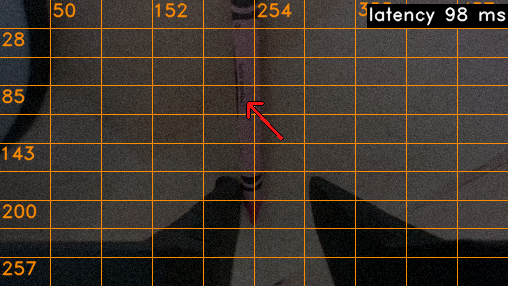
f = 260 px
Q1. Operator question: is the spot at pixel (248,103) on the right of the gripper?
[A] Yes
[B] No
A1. B

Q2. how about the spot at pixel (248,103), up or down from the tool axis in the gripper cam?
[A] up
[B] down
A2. A

